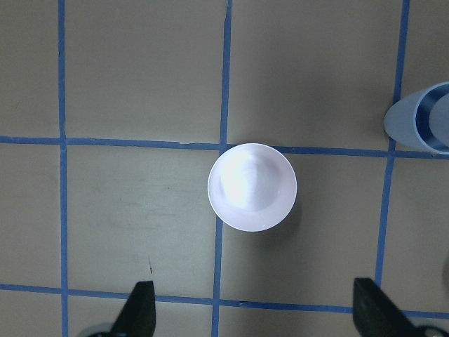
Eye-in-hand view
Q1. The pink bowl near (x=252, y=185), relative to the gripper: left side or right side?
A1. right

